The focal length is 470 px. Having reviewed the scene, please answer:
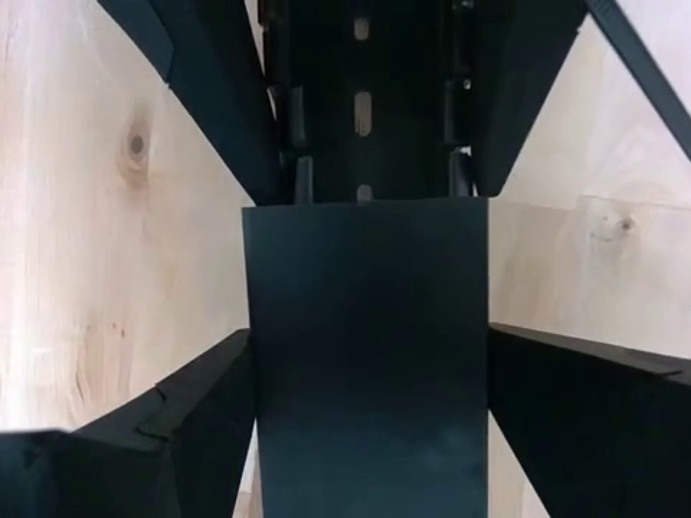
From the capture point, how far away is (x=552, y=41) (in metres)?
0.076

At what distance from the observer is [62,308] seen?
154 mm

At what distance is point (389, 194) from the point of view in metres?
0.104

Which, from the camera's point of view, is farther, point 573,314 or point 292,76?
point 573,314

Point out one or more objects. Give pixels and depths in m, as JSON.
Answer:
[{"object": "slotted bar", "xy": [362, 87], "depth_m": 0.101}]

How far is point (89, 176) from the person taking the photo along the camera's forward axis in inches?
5.91

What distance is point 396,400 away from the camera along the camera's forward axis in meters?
0.097

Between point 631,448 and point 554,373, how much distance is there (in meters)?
0.016

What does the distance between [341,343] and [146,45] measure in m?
0.064

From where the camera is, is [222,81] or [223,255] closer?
[222,81]

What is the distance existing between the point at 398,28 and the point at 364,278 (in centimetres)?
5.3

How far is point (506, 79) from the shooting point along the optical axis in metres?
0.081

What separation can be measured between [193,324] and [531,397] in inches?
4.19

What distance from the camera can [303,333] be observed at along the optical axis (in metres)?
0.096

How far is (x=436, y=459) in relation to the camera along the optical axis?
0.323ft

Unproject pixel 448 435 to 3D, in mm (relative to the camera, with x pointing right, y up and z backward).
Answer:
(21, -36, -98)

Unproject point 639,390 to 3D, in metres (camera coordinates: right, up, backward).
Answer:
(0.040, -0.018, -0.066)
